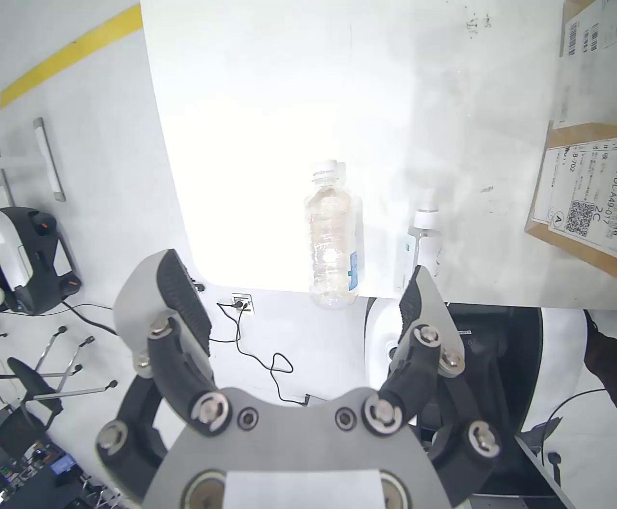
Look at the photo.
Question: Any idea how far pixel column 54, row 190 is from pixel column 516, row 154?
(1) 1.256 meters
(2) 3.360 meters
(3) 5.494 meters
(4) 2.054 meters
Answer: 4

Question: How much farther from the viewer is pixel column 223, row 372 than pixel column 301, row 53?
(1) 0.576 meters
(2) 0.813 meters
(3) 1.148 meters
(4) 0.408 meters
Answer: 3

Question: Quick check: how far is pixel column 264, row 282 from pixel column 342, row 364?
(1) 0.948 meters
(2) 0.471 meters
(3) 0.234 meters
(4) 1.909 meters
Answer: 1

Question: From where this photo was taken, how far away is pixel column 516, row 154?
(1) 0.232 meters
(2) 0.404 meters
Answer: 1

